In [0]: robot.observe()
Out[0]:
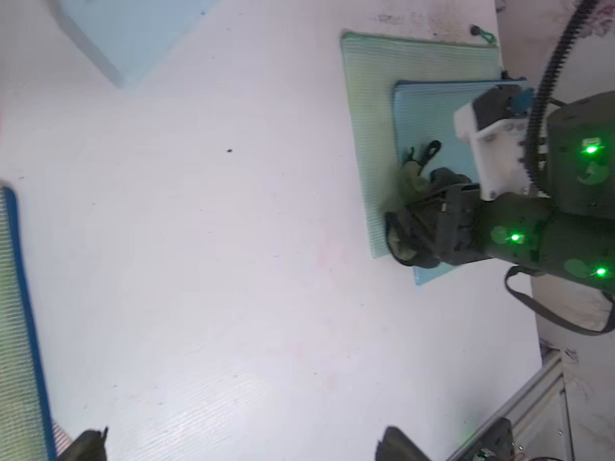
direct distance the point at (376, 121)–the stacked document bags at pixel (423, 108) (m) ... 0.086
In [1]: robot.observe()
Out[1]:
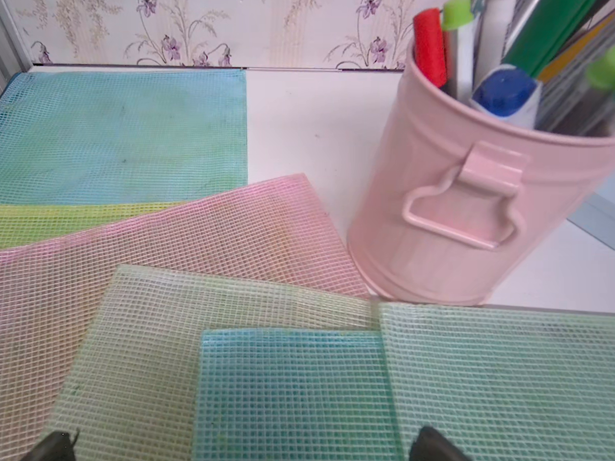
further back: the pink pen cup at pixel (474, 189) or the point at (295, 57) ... point at (295, 57)
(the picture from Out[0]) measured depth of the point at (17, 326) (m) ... 0.194
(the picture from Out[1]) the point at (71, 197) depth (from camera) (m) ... 0.228
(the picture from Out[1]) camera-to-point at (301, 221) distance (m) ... 0.230
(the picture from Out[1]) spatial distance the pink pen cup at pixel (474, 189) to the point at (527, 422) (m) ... 0.106
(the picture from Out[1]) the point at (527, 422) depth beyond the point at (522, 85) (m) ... 0.040
